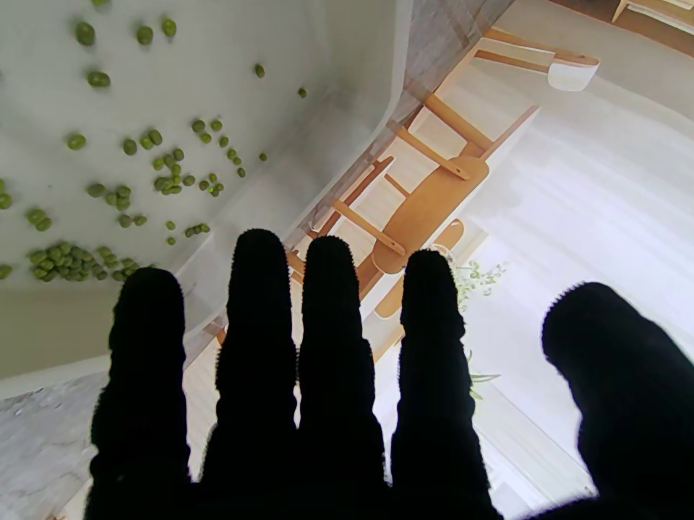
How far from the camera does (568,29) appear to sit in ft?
1.589

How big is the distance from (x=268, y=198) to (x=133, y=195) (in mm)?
101

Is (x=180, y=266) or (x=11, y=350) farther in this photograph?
(x=180, y=266)

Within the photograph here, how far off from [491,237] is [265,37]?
1.132 feet

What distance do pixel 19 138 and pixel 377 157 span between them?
423 mm

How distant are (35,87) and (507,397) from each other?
441 millimetres

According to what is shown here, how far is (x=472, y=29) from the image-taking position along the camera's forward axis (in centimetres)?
45.5

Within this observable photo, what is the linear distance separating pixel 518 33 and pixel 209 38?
0.488 metres

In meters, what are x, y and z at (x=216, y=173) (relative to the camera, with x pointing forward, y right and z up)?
(0.231, -0.076, 0.050)

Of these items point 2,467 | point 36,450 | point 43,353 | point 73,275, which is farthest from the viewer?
point 36,450

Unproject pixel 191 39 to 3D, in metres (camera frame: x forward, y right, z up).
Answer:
(0.152, -0.059, 0.085)

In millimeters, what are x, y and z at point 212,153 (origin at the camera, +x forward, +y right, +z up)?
(214, -72, 58)

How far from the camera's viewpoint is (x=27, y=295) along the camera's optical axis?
0.173 meters

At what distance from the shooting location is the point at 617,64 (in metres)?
0.453

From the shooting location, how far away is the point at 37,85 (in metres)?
0.119

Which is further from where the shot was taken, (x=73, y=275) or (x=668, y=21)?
(x=668, y=21)

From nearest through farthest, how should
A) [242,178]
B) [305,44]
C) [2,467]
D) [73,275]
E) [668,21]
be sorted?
[73,275] < [305,44] < [242,178] < [2,467] < [668,21]

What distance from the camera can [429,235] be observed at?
1.553ft

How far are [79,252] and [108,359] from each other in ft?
0.175

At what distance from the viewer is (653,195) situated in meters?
0.410

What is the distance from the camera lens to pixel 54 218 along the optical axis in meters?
0.160

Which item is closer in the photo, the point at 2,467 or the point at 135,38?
the point at 135,38

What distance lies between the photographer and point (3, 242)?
0.486 feet
